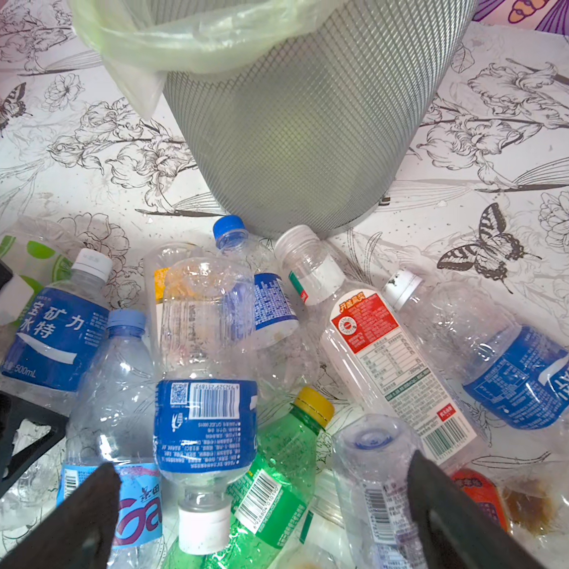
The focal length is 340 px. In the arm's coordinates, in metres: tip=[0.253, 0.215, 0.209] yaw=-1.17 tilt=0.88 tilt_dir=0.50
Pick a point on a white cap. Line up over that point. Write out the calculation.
White cap: at (91, 261)
Where the gripper would land: (290, 463)
Gap right in the picture ≈ -0.186 m
Gap up in the picture ≈ 0.159 m
Picture right, in the arm's axes = (cos(yaw), sin(yaw)) = (cos(-1.17), sin(-1.17)) = (0.390, -0.921)
Picture up, in the arm's axes = (-sin(yaw), cos(yaw)) = (0.921, 0.390)
Move = gap right × picture right + gap up × picture up = -0.186 × (0.390, -0.921) + 0.159 × (0.921, 0.390) = (0.074, 0.233) m
Target = tip + move = (0.253, 0.215) + (0.074, 0.233) = (0.327, 0.448) m
Distance to move = √(0.074² + 0.233²) = 0.244 m
Lined up already (within 0.02 m)? 0.244 ≥ 0.02, so no
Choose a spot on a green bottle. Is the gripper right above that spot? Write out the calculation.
Green bottle: at (273, 493)
Where the gripper would land: (290, 463)
Gap right in the picture ≈ -0.011 m
Gap up in the picture ≈ -0.016 m
Picture right, in the arm's axes = (cos(yaw), sin(yaw)) = (cos(-1.17), sin(-1.17)) = (0.390, -0.921)
Picture up, in the arm's axes = (-sin(yaw), cos(yaw)) = (0.921, 0.390)
Move = gap right × picture right + gap up × picture up = -0.011 × (0.390, -0.921) + (-0.016) × (0.921, 0.390) = (-0.019, 0.004) m
Target = tip + move = (0.253, 0.215) + (-0.019, 0.004) = (0.234, 0.219) m
Distance to move = √((-0.019)² + 0.004²) = 0.019 m
Lined up (within 0.02 m)? 0.019 < 0.02, so yes
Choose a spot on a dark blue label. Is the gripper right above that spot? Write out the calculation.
Dark blue label: at (537, 377)
Where the gripper would land: (290, 463)
Gap right in the picture ≈ 0.168 m
Gap up in the picture ≈ 0.051 m
Picture right, in the arm's axes = (cos(yaw), sin(yaw)) = (cos(-1.17), sin(-1.17)) = (0.390, -0.921)
Picture up, in the arm's axes = (-sin(yaw), cos(yaw)) = (0.921, 0.390)
Move = gap right × picture right + gap up × picture up = 0.168 × (0.390, -0.921) + 0.051 × (0.921, 0.390) = (0.112, -0.135) m
Target = tip + move = (0.253, 0.215) + (0.112, -0.135) = (0.365, 0.080) m
Distance to move = √(0.112² + (-0.135)²) = 0.175 m
Lined up (within 0.02 m)? 0.175 ≥ 0.02, so no
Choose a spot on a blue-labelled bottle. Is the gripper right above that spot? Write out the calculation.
Blue-labelled bottle: at (207, 393)
Where the gripper would land: (290, 463)
Gap right in the picture ≈ -0.045 m
Gap up in the picture ≈ 0.035 m
Picture right, in the arm's axes = (cos(yaw), sin(yaw)) = (cos(-1.17), sin(-1.17)) = (0.390, -0.921)
Picture up, in the arm's axes = (-sin(yaw), cos(yaw)) = (0.921, 0.390)
Move = gap right × picture right + gap up × picture up = -0.045 × (0.390, -0.921) + 0.035 × (0.921, 0.390) = (0.015, 0.055) m
Target = tip + move = (0.253, 0.215) + (0.015, 0.055) = (0.268, 0.270) m
Distance to move = √(0.015² + 0.055²) = 0.057 m
Lined up (within 0.02 m)? 0.057 ≥ 0.02, so no
